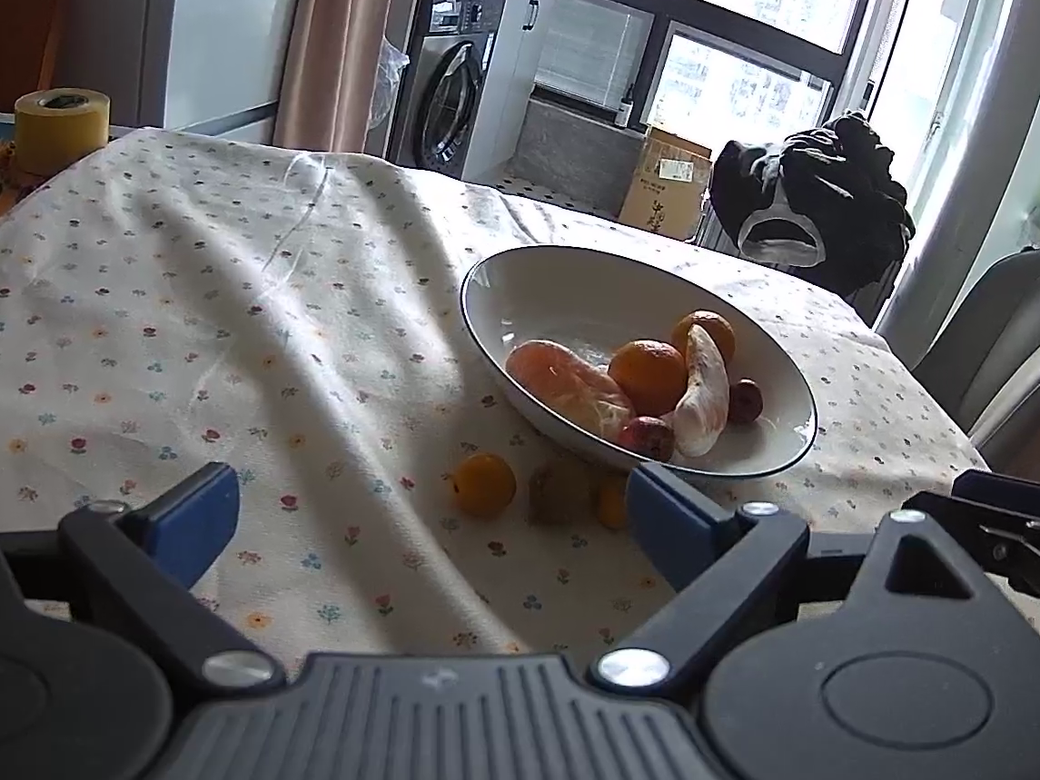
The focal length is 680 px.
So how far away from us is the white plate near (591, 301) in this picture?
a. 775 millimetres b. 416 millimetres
b. 416 millimetres
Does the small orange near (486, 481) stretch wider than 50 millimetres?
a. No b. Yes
a. No
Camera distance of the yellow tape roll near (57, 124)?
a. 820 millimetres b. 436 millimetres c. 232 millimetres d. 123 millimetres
b. 436 millimetres
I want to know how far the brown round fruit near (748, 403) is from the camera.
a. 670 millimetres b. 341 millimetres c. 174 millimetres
b. 341 millimetres
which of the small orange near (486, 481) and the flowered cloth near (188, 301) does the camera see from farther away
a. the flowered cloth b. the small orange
a. the flowered cloth
